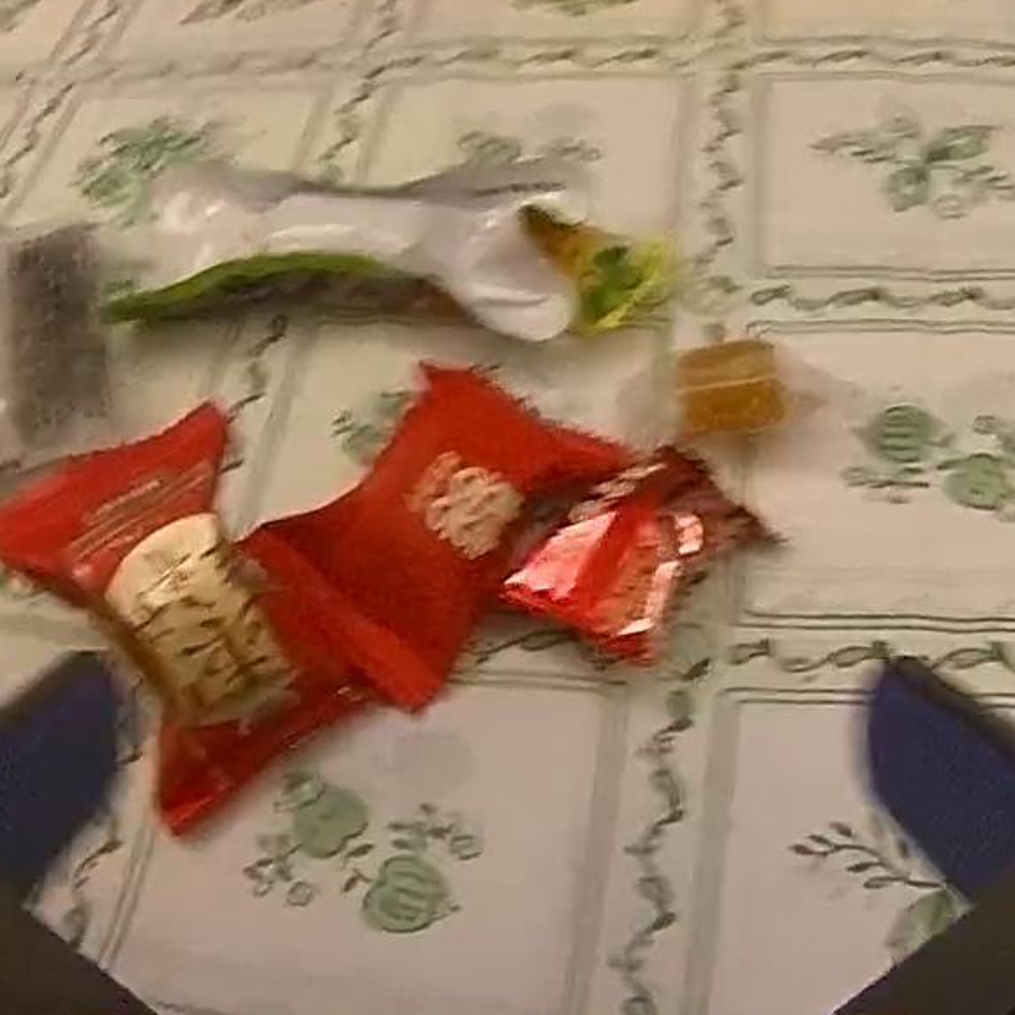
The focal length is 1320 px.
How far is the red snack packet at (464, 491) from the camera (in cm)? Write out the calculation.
Actual span ≈ 5.6 cm
Edge pixels: (331, 626), (540, 416)
Span in pixels = √((540 − 331)² + (626 − 416)²) = 296 px
Depth = focal length × actual span ÷ span in pixels = 1320 × 5.6 ÷ 296 = 25.0 cm
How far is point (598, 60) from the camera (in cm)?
35.4
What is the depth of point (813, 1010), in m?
0.188
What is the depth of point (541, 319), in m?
0.275
